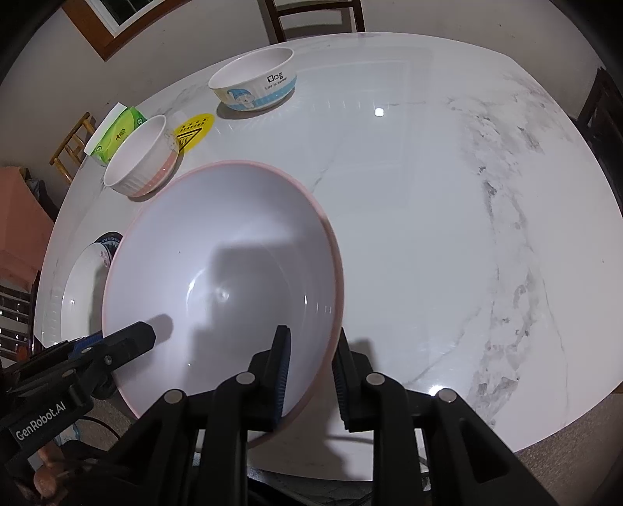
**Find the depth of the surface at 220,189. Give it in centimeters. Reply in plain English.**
In camera coordinates, the surface at 220,189 has a depth of 13.4 centimeters.

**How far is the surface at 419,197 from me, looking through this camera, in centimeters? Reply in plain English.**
The depth of the surface at 419,197 is 17.5 centimeters.

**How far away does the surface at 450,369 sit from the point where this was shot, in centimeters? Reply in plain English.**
In camera coordinates, the surface at 450,369 has a depth of 13.2 centimeters.

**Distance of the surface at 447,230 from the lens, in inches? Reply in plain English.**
In this image, the depth of the surface at 447,230 is roughly 6.4 inches.

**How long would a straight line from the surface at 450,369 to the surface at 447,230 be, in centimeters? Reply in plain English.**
In the real scene, the surface at 450,369 and the surface at 447,230 are separated by 10.4 centimeters, point to point.

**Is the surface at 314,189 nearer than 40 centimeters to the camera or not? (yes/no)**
Yes

